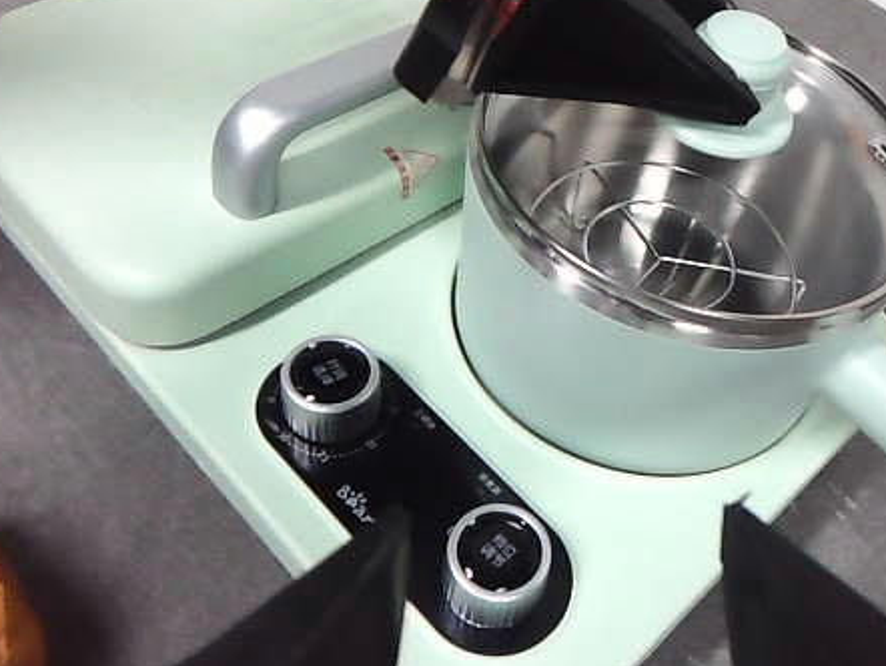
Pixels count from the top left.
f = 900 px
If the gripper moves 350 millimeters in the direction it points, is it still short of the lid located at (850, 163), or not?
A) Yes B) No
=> B)
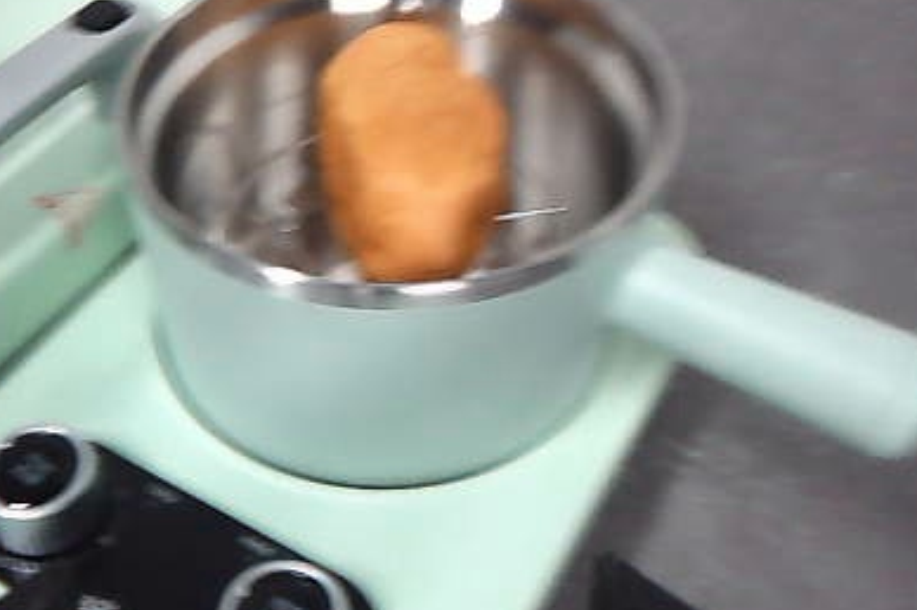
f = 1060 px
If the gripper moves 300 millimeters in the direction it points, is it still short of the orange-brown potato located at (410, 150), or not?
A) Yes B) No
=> B)
